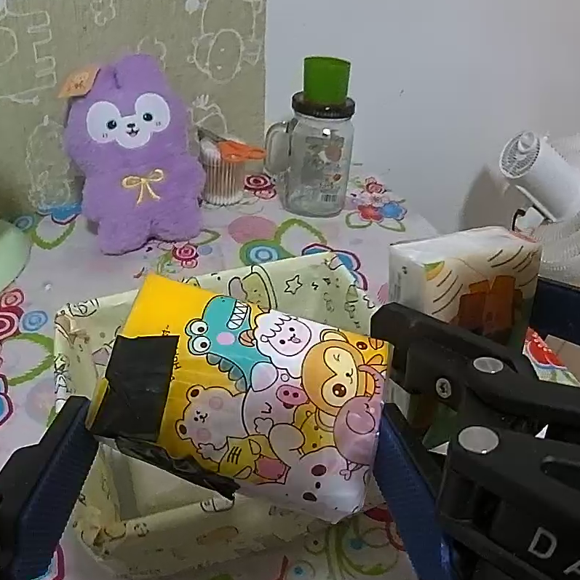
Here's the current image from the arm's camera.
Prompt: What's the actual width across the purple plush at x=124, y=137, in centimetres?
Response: 12.1

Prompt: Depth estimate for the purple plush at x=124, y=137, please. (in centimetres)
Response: 43.8

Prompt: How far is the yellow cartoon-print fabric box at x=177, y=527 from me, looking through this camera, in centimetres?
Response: 16.7

